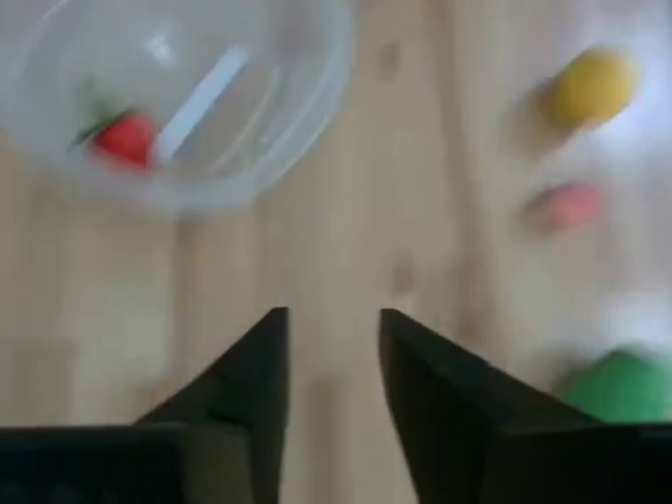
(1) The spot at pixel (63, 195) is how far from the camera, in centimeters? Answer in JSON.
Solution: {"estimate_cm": 22.3}
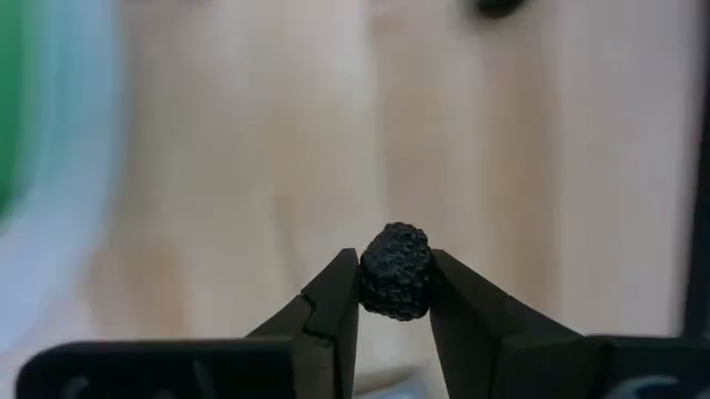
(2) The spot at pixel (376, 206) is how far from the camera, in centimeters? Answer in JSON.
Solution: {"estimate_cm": 19.0}
